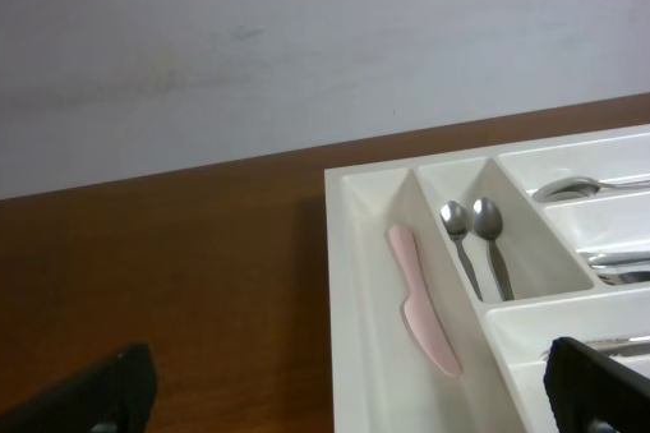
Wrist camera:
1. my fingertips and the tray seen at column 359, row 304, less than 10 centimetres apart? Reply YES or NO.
NO
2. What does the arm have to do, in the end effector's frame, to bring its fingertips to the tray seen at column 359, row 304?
right by 0.4 centimetres / down by 11.6 centimetres / forward by 16.8 centimetres
